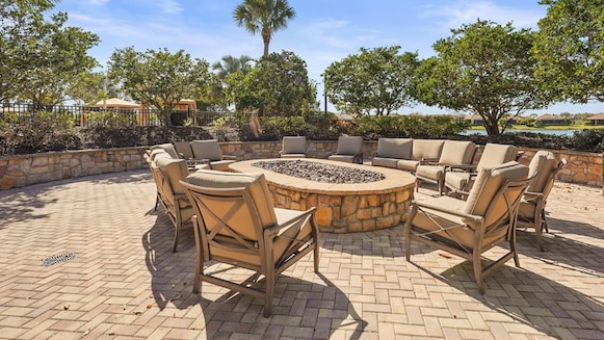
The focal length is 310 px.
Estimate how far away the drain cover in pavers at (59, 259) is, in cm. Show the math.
Edges: (42, 263), (75, 254)
True size ≈ 38.1 cm
Size in pixels = √((75 - 42)² + (263 - 254)²) = 34 px
Distance from the camera = focal length × true size / size in pixels = 310 × 38.1 / 34 = 347.4 cm
